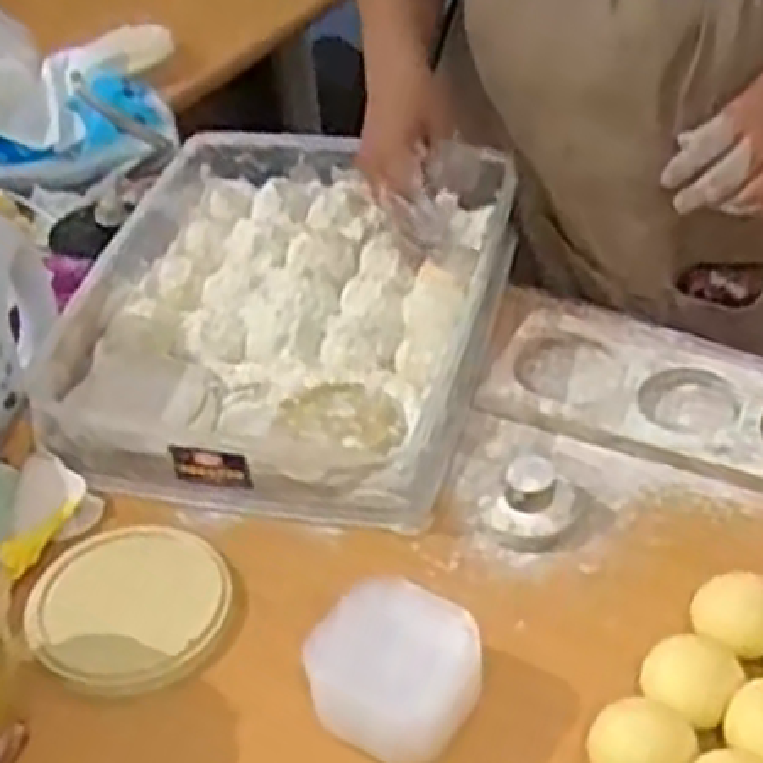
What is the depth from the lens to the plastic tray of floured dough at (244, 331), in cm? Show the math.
Edge pixels: (54, 331), (492, 331)
True size across the line of sight ≈ 32.6 cm
Apparent size = 492 − 54 = 438 px
Focal length ≈ 1270 px
Depth = focal length × true size / apparent size = 1270 × 32.6 / 438 = 94.5 cm
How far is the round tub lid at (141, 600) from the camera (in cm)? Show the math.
Edge pixels: (23, 609), (232, 609)
True size across the line of sight ≈ 12.7 cm
Apparent size = 232 − 23 = 209 px
Depth = focal length × true size / apparent size = 1270 × 12.7 / 209 = 77.2 cm
